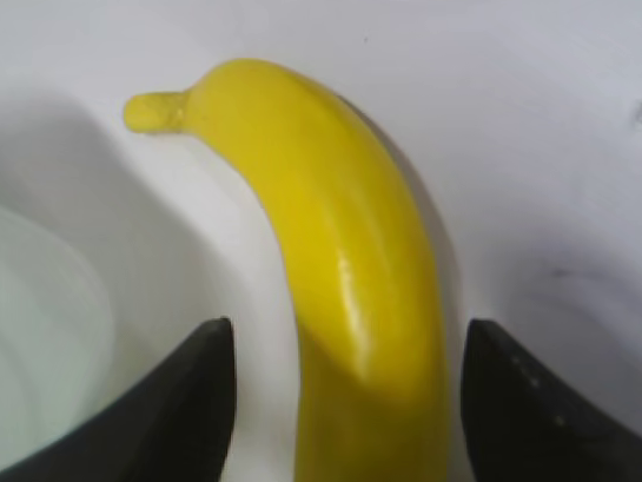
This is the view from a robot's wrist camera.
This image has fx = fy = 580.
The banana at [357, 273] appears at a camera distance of 12 cm.
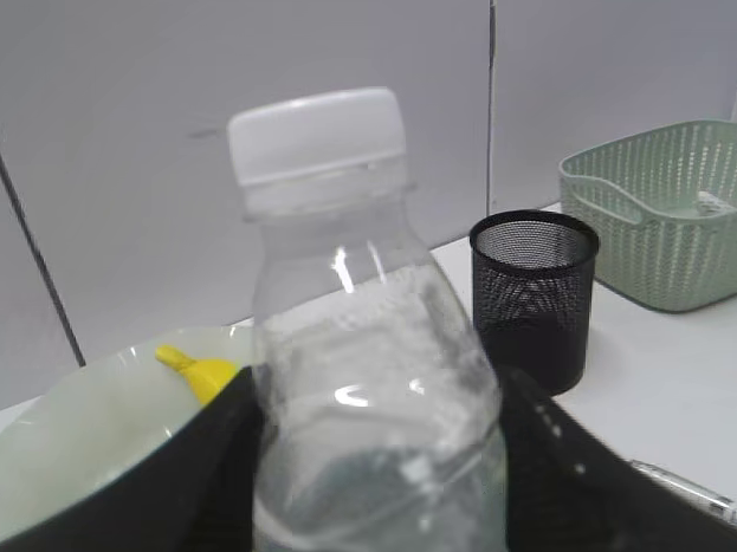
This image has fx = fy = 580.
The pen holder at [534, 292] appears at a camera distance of 35 cm.
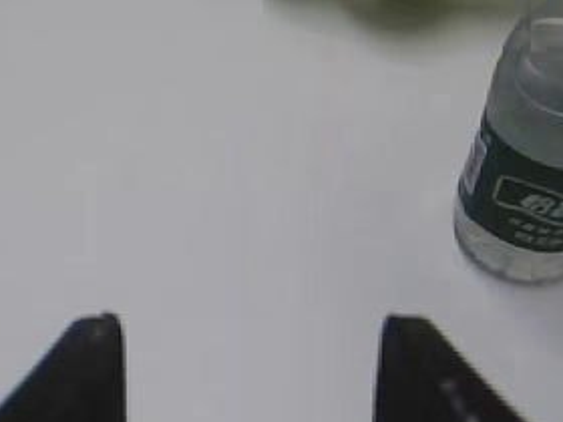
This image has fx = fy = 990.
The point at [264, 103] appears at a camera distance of 49 cm.
